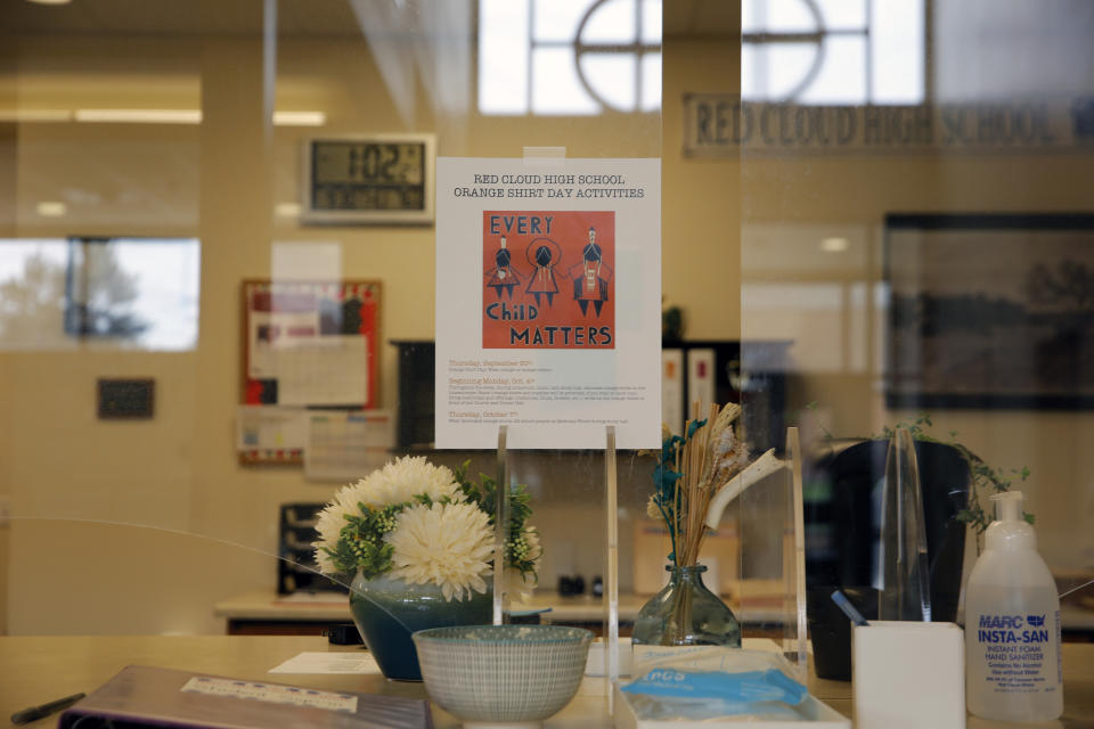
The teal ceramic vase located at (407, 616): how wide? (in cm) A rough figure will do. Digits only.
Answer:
15
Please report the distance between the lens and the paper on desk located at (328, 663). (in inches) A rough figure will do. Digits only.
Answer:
72
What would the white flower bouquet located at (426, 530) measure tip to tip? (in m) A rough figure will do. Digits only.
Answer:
0.24
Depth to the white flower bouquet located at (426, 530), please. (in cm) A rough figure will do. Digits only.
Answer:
165
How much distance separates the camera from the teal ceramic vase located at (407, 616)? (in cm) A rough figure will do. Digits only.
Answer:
166
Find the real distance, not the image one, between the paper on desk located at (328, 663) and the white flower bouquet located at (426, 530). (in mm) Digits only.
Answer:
279
